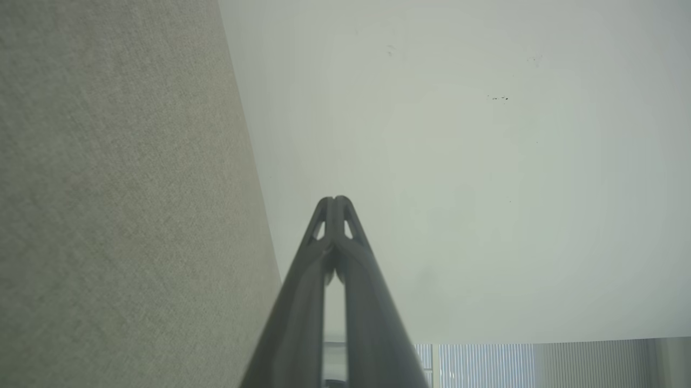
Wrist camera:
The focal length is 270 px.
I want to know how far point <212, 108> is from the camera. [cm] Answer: 24.7 cm
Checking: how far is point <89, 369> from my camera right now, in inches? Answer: 5.3 in
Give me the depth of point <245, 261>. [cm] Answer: 32.3 cm
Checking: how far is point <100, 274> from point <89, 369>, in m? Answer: 0.052 m
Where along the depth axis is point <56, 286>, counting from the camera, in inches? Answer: 4.6 in
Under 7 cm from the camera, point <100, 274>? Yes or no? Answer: No
